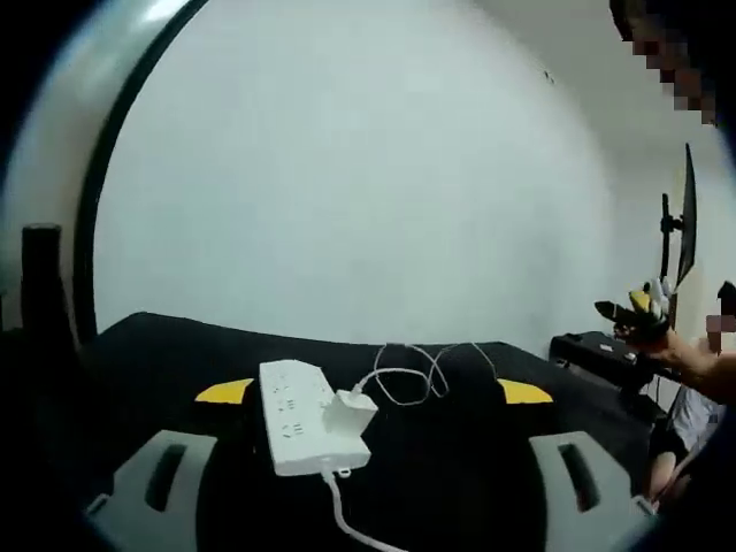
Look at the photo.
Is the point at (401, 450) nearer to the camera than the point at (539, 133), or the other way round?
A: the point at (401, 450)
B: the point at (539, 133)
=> A
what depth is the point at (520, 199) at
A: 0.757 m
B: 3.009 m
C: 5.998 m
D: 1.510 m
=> A
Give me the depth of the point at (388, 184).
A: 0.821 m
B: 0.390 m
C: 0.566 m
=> C
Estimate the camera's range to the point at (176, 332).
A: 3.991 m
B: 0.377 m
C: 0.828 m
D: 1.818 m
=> B
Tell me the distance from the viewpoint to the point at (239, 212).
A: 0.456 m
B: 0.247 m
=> A
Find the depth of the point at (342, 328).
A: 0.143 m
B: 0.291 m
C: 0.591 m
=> C
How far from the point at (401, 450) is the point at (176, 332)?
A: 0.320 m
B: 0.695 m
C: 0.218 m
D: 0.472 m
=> D
